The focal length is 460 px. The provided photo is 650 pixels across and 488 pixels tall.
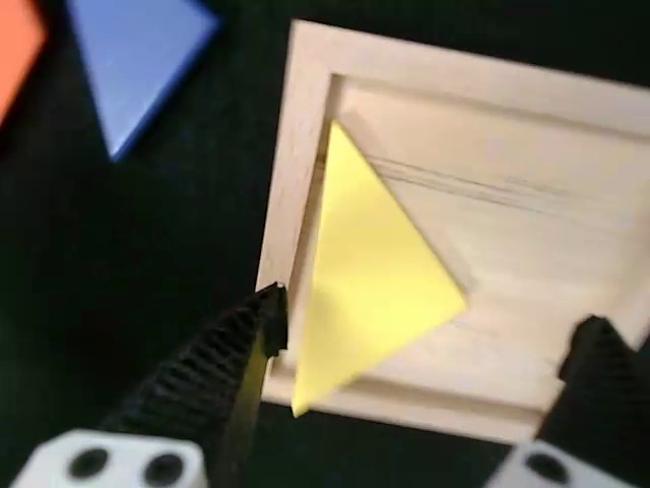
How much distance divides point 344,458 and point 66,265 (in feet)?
0.421

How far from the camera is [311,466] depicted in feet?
0.626

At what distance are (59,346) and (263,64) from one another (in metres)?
0.125

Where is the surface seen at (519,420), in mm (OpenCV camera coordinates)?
(71, 65, 165)

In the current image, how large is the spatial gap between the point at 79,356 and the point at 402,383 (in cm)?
11.8

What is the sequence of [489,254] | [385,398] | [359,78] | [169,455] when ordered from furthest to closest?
1. [385,398]
2. [489,254]
3. [359,78]
4. [169,455]

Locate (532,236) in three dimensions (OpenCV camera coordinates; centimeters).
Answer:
(6.3, 0.0, 13.8)

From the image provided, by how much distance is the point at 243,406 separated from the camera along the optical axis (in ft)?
0.308

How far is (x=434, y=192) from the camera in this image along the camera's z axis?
133 mm

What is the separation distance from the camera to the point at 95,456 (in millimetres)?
74

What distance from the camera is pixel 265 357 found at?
11.5 centimetres

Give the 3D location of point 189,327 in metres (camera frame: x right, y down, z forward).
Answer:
(-0.046, 0.032, 0.162)

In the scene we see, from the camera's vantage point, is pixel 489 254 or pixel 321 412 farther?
pixel 321 412

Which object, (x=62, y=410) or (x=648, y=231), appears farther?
(x=62, y=410)

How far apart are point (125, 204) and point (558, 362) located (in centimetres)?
15.1

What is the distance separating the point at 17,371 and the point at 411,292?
15.0 centimetres

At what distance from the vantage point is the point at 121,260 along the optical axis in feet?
0.498

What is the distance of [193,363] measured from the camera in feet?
0.321

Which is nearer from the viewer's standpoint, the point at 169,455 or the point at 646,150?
the point at 169,455

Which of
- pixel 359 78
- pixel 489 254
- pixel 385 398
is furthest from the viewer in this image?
pixel 385 398

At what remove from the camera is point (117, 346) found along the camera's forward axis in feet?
0.549

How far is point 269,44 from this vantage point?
0.400 feet

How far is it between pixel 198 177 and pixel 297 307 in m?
0.053
